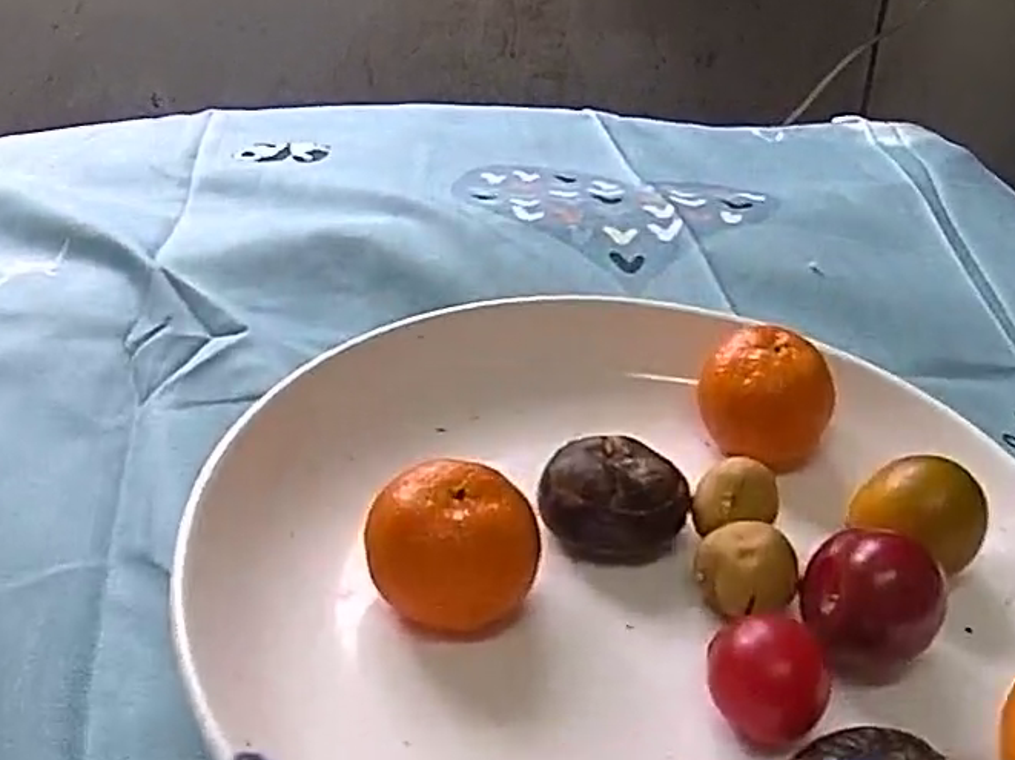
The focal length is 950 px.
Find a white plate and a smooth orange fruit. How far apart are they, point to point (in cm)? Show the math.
White plate: pixel (403, 740), depth ≈ 21.3 cm
Smooth orange fruit: pixel (455, 539), depth ≈ 22.3 cm
Difference across the image ≈ 4.8 cm
Depth difference = 22.3 - 21.3 = 1.0 cm
Total distance = sqrt(difference across the image^2 + depth difference^2) = sqrt(4.8^2 + 1.0^2) = 4.9 cm
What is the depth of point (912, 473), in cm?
25.9
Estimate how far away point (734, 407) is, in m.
0.295
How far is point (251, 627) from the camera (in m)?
0.215
